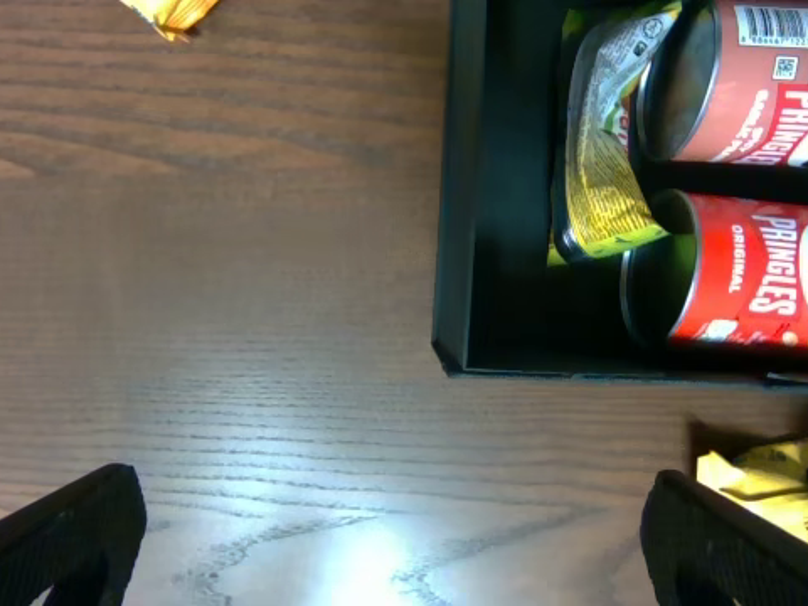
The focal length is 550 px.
The yellow packet seen at (174, 24) sits 252 millimeters from the gripper's fingertips.
